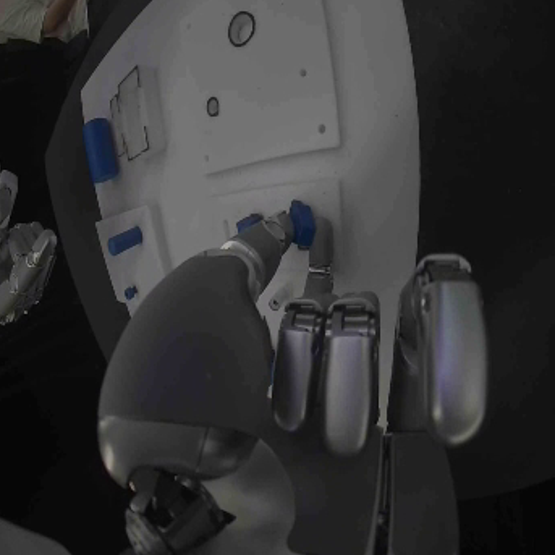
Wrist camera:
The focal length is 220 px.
Question: Guess how far the blue peg at (x=300, y=222) is from the lens.
Answer: Approx. 13.3 cm.

